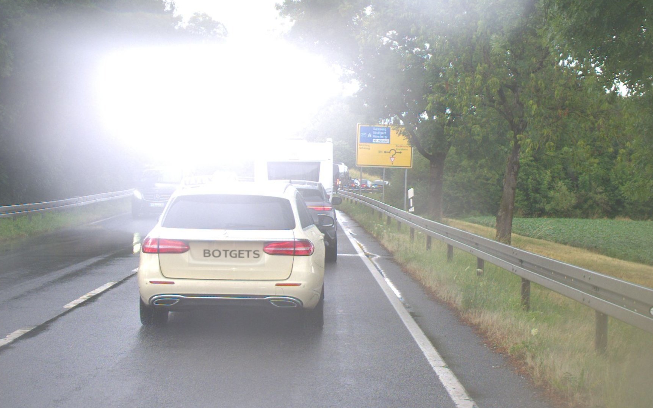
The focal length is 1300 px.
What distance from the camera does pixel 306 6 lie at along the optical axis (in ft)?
180

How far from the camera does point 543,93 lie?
1330 inches

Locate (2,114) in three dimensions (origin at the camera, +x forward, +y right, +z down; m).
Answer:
(43.47, -10.87, -2.97)

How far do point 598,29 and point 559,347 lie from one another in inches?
236

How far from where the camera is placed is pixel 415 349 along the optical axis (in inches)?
470

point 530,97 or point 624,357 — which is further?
point 530,97

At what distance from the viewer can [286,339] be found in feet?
40.4

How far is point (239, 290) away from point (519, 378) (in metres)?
2.95

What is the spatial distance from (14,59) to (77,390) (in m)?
28.8

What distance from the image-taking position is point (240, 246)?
11978 mm

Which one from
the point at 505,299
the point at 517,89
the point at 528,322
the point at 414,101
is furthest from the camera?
the point at 414,101

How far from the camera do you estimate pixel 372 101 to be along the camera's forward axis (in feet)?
170

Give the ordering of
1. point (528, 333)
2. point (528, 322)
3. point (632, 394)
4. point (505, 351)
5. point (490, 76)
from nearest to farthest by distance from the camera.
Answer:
point (632, 394) → point (505, 351) → point (528, 333) → point (528, 322) → point (490, 76)

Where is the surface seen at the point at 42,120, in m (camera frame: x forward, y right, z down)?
(45.30, -9.93, -2.90)

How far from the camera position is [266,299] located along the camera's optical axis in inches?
470

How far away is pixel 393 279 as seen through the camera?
66.0ft

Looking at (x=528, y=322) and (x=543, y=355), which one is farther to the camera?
(x=528, y=322)

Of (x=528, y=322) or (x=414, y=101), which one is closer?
(x=528, y=322)

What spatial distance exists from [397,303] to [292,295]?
4.30 meters

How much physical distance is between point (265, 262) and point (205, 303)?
0.66 metres

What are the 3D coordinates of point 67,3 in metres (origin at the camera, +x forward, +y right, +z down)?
(42.44, -8.49, -6.54)

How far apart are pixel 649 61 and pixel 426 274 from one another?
18.1ft

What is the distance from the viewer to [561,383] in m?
9.25
